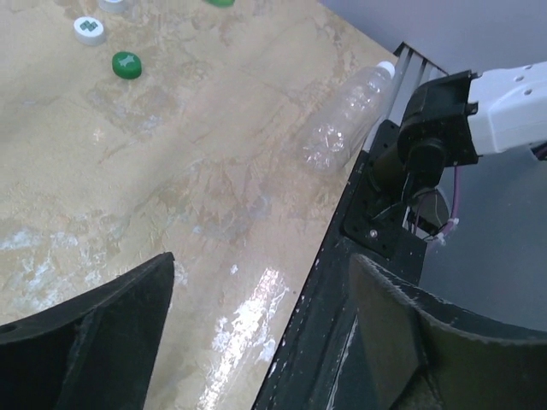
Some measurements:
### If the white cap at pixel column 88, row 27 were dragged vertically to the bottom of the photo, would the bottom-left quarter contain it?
Yes.

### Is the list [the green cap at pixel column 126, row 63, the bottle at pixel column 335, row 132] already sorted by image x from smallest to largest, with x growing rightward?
Yes.

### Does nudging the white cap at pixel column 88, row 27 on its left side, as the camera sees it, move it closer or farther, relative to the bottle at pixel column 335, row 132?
Closer.

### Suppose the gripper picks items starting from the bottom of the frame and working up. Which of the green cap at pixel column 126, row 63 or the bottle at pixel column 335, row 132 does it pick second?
The green cap.

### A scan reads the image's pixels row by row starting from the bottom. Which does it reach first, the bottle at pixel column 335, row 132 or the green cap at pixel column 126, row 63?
The bottle.

